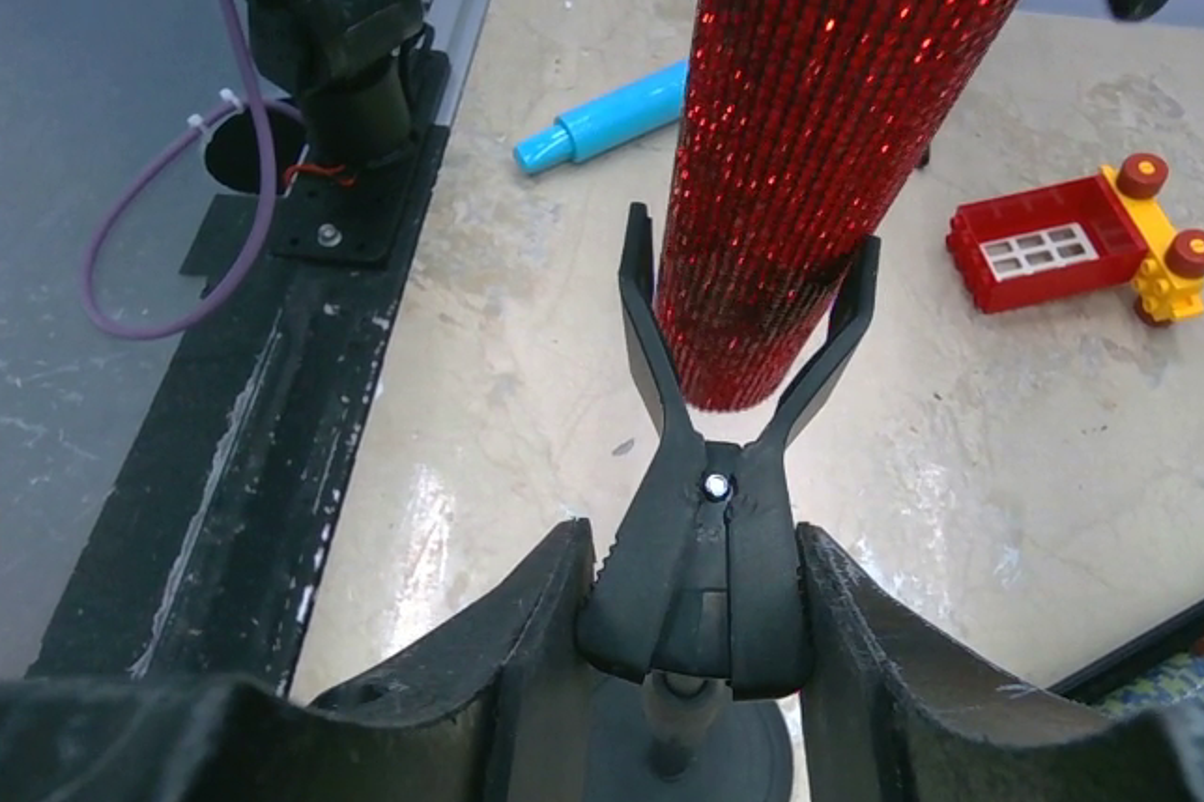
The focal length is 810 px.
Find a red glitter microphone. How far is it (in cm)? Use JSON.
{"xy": [831, 68], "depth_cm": 10.2}
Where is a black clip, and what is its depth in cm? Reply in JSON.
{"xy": [692, 612], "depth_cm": 11.9}
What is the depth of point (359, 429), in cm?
43.4
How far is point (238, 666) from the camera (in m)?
0.367
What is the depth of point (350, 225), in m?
0.489
